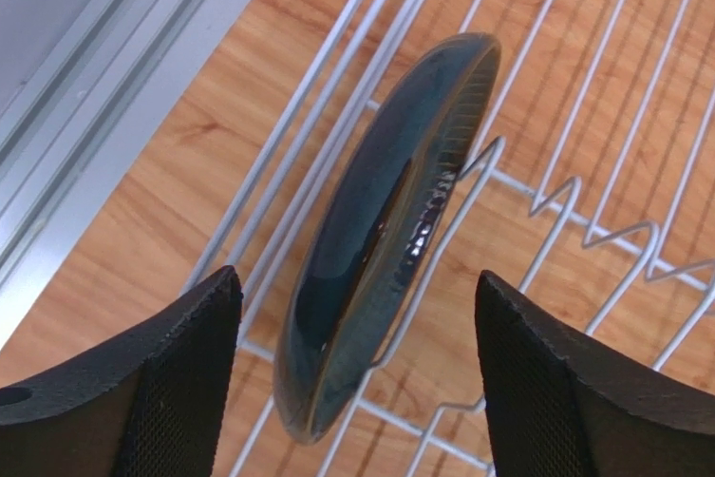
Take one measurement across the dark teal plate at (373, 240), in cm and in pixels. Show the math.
Actual span ≈ 11.8 cm
Edges: (287, 432), (465, 34)
Span in pixels = √((465 − 287)² + (432 − 34)²) = 436 px
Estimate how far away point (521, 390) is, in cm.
10.2
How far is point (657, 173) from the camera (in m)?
0.304
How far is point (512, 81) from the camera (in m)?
0.297
